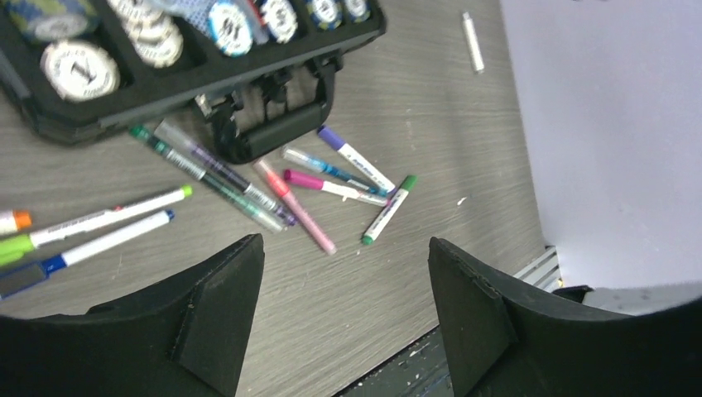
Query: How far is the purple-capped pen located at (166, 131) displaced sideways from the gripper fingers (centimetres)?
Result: 13.8 cm to the left
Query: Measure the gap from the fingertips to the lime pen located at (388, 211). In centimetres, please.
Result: 27.9 cm
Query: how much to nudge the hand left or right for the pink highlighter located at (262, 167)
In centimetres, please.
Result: 7.7 cm to the left
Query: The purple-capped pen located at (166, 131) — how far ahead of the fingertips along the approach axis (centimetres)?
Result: 13.3 cm
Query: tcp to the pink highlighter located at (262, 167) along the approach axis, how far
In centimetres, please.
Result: 14.7 cm
